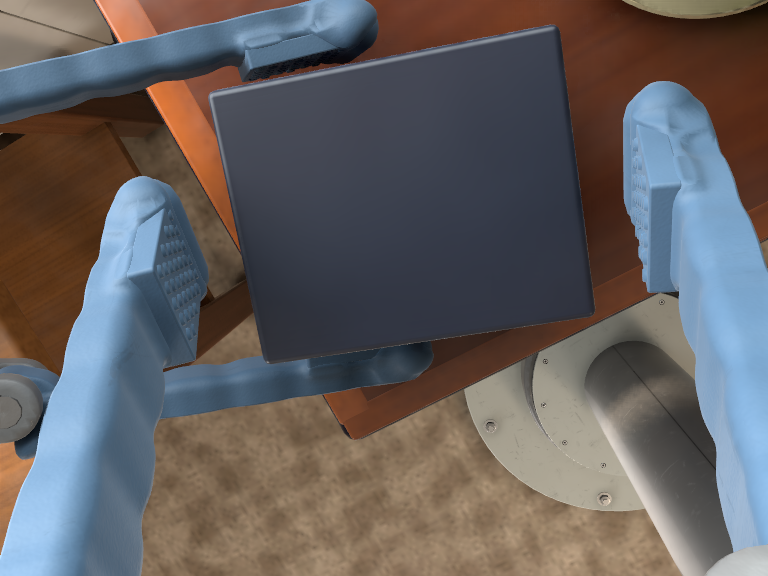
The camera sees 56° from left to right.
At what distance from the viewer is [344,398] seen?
27.5cm

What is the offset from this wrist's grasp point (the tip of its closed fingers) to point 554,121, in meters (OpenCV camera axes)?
(0.036, -0.016, -0.007)

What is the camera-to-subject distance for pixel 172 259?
0.526ft

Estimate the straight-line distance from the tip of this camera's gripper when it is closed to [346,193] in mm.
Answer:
13

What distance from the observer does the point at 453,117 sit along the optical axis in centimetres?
17.0

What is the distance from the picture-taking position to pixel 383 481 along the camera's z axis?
1.380m

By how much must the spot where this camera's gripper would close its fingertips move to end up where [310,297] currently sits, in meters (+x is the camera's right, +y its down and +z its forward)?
(-0.023, 0.025, 0.006)

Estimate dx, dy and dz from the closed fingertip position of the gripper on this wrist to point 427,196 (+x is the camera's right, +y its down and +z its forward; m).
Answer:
(0.006, 0.001, -0.001)

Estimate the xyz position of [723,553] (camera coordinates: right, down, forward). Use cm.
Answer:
(28.7, 22.4, 60.8)

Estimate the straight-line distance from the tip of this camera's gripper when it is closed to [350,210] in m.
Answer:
0.013

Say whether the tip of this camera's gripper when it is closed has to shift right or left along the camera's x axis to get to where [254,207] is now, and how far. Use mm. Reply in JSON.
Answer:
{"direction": "left", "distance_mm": 36}

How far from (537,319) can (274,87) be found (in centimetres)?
8.5

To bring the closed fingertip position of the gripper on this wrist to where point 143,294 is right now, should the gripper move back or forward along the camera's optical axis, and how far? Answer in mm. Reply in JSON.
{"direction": "back", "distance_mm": 29}

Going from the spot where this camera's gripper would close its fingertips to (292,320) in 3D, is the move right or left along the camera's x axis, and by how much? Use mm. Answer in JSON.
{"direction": "left", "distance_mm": 27}

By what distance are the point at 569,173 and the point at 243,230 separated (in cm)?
8.0

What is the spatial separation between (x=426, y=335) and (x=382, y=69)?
0.065 meters

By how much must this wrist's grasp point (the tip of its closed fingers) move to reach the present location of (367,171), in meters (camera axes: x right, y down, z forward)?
(-0.008, -0.005, -0.001)

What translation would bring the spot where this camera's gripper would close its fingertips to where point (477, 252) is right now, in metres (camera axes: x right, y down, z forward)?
(0.019, 0.014, 0.000)

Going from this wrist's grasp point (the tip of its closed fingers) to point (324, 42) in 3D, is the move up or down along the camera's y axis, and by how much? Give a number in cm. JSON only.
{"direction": "up", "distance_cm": 4.8}

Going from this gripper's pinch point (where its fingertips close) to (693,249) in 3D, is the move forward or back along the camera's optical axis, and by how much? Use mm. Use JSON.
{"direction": "back", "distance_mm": 57}
